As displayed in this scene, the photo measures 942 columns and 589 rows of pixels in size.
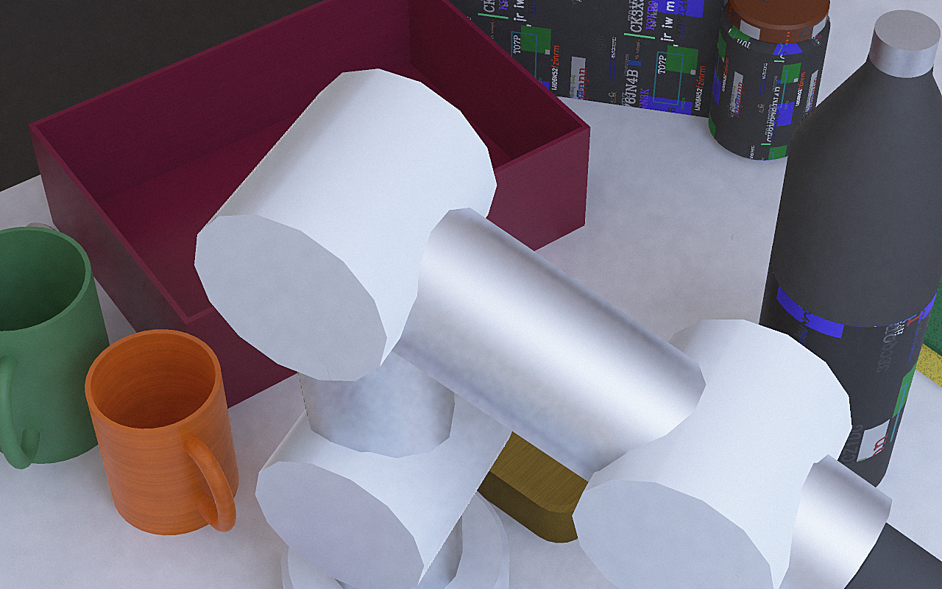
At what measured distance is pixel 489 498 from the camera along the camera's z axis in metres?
1.002

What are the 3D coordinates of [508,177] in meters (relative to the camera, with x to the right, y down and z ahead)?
(0.023, -0.072, 1.075)

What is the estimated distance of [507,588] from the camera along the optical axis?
94.4cm

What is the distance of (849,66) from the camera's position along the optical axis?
126.6 cm

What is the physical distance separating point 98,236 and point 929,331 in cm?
50.9

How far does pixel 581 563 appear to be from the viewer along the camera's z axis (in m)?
0.975

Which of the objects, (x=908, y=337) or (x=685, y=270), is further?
(x=685, y=270)

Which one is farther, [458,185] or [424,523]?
[424,523]

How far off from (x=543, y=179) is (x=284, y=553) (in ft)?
0.990

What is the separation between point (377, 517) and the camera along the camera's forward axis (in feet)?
2.693

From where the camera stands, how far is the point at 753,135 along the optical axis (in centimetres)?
117.6

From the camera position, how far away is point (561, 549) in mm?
981

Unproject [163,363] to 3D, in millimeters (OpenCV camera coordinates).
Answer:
(-174, 39, 987)

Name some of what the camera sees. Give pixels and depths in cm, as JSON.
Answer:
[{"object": "bottle", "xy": [865, 232], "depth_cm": 83.9}]

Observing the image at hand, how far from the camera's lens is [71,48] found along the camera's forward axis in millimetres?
1575

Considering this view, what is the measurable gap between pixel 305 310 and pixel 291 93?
505 mm

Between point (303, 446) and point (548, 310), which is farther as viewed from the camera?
point (303, 446)

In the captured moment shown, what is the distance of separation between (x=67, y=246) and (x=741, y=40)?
0.450 meters
